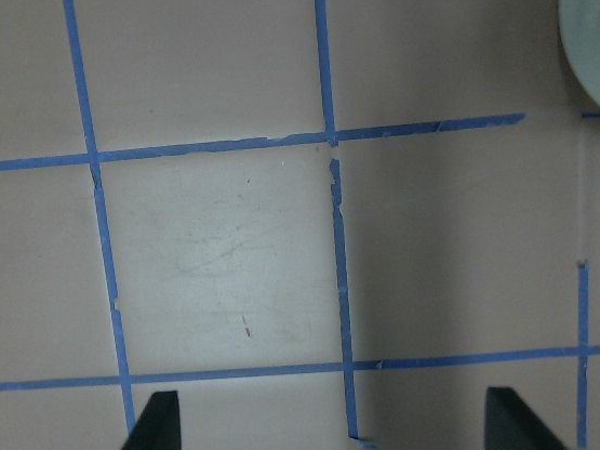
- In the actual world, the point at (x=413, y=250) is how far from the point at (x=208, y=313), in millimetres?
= 217
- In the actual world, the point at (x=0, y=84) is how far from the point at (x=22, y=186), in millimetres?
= 99
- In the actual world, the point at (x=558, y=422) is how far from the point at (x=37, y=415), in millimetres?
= 554
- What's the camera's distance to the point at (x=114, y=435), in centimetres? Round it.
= 55
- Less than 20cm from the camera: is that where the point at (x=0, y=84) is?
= no
